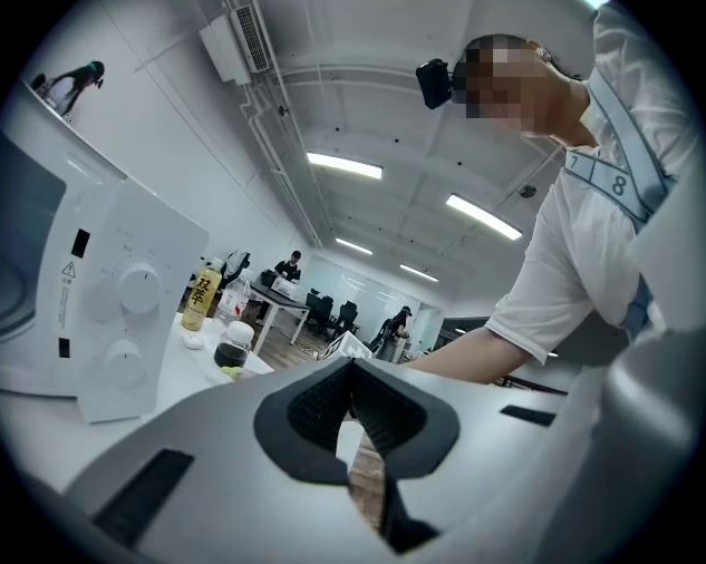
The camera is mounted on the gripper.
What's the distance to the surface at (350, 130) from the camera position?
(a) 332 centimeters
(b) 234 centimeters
(b)

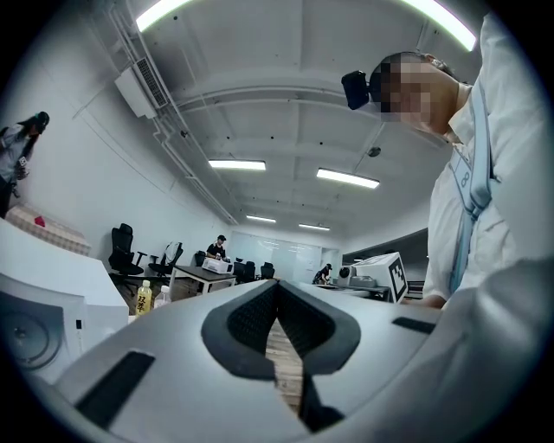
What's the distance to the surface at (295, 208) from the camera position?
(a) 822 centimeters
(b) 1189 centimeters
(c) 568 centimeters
(c)

